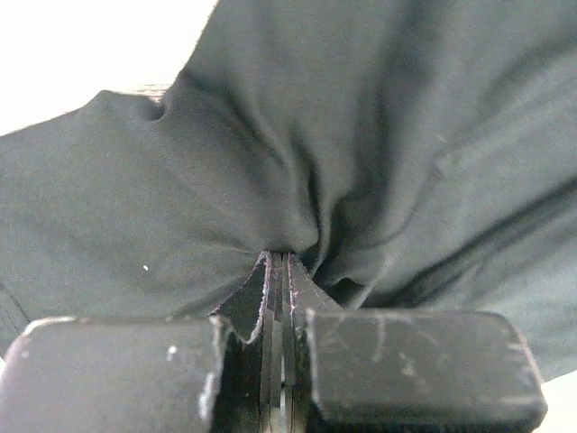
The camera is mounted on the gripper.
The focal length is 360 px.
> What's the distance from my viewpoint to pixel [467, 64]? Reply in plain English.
The camera is separated from pixel [467, 64] by 0.117 m.
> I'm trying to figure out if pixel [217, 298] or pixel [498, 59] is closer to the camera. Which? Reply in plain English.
Comparing pixel [217, 298] and pixel [498, 59], the smaller distance from the camera belongs to pixel [498, 59].
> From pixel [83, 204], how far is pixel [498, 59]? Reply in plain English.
Taking depth into account, pixel [83, 204] and pixel [498, 59] are 0.159 m apart.
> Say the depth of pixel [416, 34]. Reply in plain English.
The distance from the camera to pixel [416, 34] is 0.114 m.
